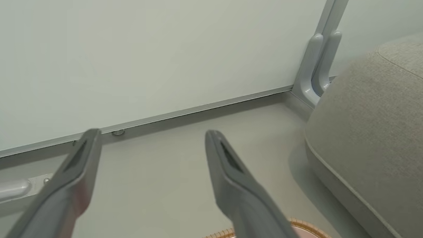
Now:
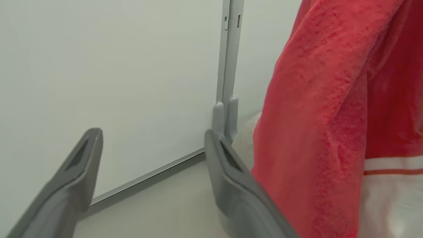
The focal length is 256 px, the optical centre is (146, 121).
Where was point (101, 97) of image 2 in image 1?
out of view
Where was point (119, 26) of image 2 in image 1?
out of view
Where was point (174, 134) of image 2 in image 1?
[256, 63]
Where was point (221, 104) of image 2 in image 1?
[320, 37]
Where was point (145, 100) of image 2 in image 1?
[235, 12]
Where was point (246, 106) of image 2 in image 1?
[348, 49]
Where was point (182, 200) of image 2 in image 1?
[248, 138]
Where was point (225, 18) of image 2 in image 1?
out of view
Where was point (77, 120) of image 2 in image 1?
[157, 22]
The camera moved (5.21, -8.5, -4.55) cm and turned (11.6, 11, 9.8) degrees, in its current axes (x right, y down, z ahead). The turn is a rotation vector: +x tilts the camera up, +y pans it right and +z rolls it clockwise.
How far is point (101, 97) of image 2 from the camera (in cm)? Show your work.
Match in image 1: out of view, so can't triangulate
Depth by eye ~ 60.4 cm
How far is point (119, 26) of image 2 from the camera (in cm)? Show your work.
Match in image 1: out of view, so can't triangulate
Depth by eye ~ 56.0 cm
